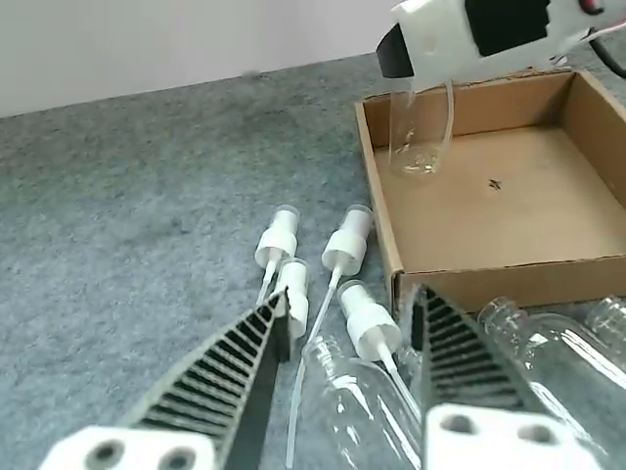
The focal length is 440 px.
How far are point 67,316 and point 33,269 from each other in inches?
2.19

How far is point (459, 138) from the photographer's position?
0.322 meters

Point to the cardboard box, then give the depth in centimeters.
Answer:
(489, 206), 27.6 centimeters

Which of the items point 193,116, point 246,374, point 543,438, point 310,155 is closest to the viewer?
point 543,438

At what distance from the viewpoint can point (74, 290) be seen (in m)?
0.277

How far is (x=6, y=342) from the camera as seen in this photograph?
0.258 m

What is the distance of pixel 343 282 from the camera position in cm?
25.1

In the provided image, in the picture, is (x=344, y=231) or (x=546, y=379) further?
(x=344, y=231)

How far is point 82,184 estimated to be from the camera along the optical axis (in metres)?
0.349

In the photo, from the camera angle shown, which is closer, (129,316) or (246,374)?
(246,374)

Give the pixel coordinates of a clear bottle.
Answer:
(351, 405)

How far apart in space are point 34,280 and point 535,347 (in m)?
0.294

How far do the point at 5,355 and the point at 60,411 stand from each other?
5.7 cm

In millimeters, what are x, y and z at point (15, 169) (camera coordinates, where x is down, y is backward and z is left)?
(-55, -376, 253)

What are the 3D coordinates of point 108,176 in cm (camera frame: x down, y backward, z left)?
(-4.6, -35.2, 16.3)

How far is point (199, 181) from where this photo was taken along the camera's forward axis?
1.093 feet

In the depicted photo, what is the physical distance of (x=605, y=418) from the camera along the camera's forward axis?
0.621ft

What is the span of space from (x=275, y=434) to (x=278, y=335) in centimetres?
10.6

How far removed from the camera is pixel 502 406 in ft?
0.269
